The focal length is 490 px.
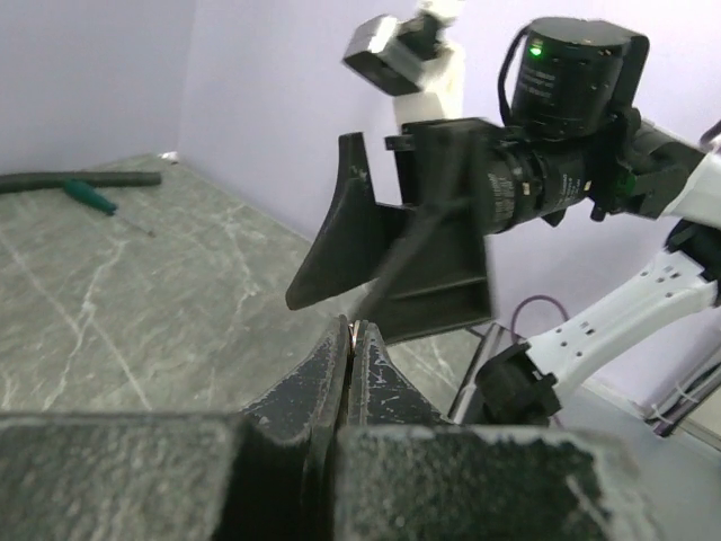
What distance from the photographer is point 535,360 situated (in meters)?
0.508

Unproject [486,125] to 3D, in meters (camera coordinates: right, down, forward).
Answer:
(0.059, -0.068, 0.228)

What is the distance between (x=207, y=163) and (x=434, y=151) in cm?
83.3

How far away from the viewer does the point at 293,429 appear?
0.235ft

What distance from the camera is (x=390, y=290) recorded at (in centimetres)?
23.4

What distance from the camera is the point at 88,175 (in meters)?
0.780

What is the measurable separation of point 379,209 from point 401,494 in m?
0.302

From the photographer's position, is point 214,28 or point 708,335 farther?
point 214,28

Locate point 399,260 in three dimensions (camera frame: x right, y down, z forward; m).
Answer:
(0.019, -0.005, 0.233)

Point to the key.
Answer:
(353,327)

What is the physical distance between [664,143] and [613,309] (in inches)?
9.09

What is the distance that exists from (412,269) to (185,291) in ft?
1.637

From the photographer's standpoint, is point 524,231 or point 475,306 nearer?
point 475,306

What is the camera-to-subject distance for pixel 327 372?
100 mm

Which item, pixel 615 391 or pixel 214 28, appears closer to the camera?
pixel 615 391

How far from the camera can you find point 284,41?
0.811m

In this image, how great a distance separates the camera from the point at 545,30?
0.262 m

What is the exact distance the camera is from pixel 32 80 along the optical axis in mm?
686
